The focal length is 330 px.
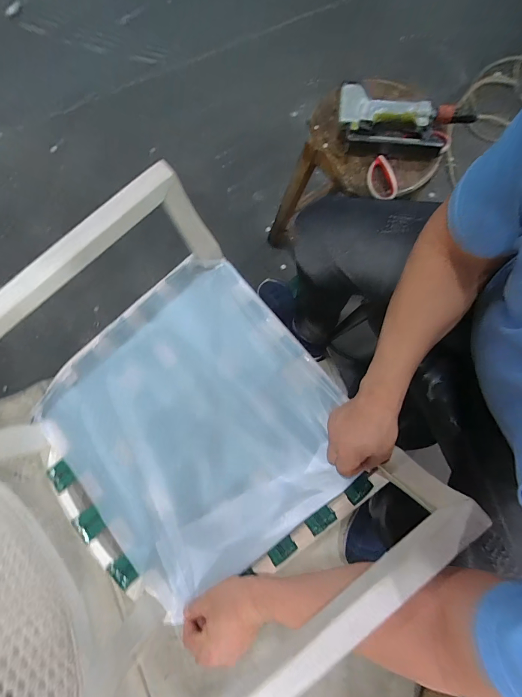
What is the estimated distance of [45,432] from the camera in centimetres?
54.5

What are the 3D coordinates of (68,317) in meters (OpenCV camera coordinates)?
(-0.596, -0.096, 1.007)

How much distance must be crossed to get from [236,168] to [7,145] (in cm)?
82.7

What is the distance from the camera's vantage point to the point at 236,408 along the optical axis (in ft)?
1.810

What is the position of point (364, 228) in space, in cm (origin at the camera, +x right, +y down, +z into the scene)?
(15.7, -18.2, 49.7)

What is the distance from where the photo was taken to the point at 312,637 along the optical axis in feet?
1.067

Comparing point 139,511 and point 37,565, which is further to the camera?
point 139,511

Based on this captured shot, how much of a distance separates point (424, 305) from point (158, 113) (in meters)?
1.322

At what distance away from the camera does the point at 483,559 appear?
0.419 metres

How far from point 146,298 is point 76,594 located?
446 mm

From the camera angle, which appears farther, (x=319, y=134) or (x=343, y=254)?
(x=319, y=134)

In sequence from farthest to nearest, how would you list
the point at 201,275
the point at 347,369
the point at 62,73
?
the point at 62,73 → the point at 347,369 → the point at 201,275

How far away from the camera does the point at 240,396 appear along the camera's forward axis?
0.554 meters

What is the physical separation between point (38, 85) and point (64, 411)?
3.999 ft

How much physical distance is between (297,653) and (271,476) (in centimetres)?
22.5

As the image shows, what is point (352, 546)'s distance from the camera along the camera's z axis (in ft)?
2.825

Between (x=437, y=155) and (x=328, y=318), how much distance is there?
0.366 metres

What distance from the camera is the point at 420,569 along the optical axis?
1.084ft

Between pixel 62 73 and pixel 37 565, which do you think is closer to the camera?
pixel 37 565

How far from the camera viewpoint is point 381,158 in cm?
61.0

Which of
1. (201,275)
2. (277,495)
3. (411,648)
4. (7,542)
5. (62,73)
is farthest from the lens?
(62,73)

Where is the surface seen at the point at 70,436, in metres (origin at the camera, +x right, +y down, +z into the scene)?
(-0.322, 0.149, 0.551)

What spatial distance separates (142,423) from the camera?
0.547 m
